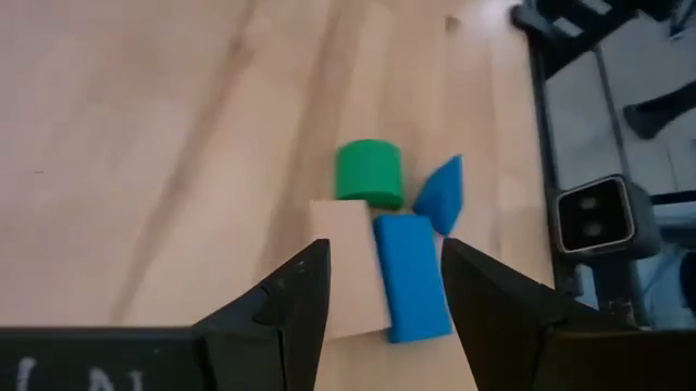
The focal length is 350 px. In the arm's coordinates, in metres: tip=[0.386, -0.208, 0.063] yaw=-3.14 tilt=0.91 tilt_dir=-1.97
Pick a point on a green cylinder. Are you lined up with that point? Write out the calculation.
Green cylinder: pixel (370, 172)
Spot straight below the gripper: (312, 296)
Gap right in the picture: about 0.020 m
Gap up in the picture: about 0.059 m
Picture right, in the arm's axes = (cos(yaw), sin(yaw)) = (cos(-3.14), sin(-3.14)) = (-1.000, -0.002)
Picture up, in the arm's axes = (-sin(yaw), cos(yaw)) = (0.002, -1.000)
Move = gap right * picture right + gap up * picture up = 0.020 * (-1.000, -0.002) + 0.059 * (0.002, -1.000) = (-0.020, -0.059) m
Target = tip + move = (0.386, -0.208) + (-0.020, -0.059) = (0.366, -0.267) m
Length of the move = sqrt((-0.020)^2 + (-0.059)^2) = 0.062 m
Lined up (within 0.02 m)? 0.062 >= 0.02, so no
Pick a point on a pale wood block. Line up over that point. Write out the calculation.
Pale wood block: pixel (348, 266)
Spot straight below the gripper: (312, 296)
Gap right in the picture: about 0.011 m
Gap up in the picture: about 0.011 m
Picture right, in the arm's axes = (cos(yaw), sin(yaw)) = (cos(-3.14), sin(-3.14)) = (-1.000, -0.002)
Picture up, in the arm's axes = (-sin(yaw), cos(yaw)) = (0.002, -1.000)
Move = gap right * picture right + gap up * picture up = 0.011 * (-1.000, -0.002) + 0.011 * (0.002, -1.000) = (-0.011, -0.011) m
Target = tip + move = (0.386, -0.208) + (-0.011, -0.011) = (0.375, -0.219) m
Length of the move = sqrt((-0.011)^2 + (-0.011)^2) = 0.016 m
Lined up to begin with (within 0.02 m)? 0.016 < 0.02, so yes
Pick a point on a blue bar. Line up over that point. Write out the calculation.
Blue bar: pixel (411, 277)
Spot straight below the gripper: (312, 296)
Gap right in the picture: about 0.043 m
Gap up in the picture: about 0.009 m
Picture right, in the arm's axes = (cos(yaw), sin(yaw)) = (cos(-3.14), sin(-3.14)) = (-1.000, -0.002)
Picture up, in the arm's axes = (-sin(yaw), cos(yaw)) = (0.002, -1.000)
Move = gap right * picture right + gap up * picture up = 0.043 * (-1.000, -0.002) + 0.009 * (0.002, -1.000) = (-0.043, -0.009) m
Target = tip + move = (0.386, -0.208) + (-0.043, -0.009) = (0.343, -0.217) m
Length of the move = sqrt((-0.043)^2 + (-0.009)^2) = 0.044 m
Lined up to begin with (within 0.02 m)? 0.044 >= 0.02, so no
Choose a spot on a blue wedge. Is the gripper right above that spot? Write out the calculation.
Blue wedge: pixel (443, 193)
Spot straight below the gripper: (312, 296)
Gap right in the picture: about 0.063 m
Gap up in the picture: about 0.055 m
Picture right, in the arm's axes = (cos(yaw), sin(yaw)) = (cos(-3.14), sin(-3.14)) = (-1.000, -0.002)
Picture up, in the arm's axes = (-sin(yaw), cos(yaw)) = (0.002, -1.000)
Move = gap right * picture right + gap up * picture up = 0.063 * (-1.000, -0.002) + 0.055 * (0.002, -1.000) = (-0.063, -0.055) m
Target = tip + move = (0.386, -0.208) + (-0.063, -0.055) = (0.323, -0.263) m
Length of the move = sqrt((-0.063)^2 + (-0.055)^2) = 0.084 m
Lined up (within 0.02 m)? 0.084 >= 0.02, so no
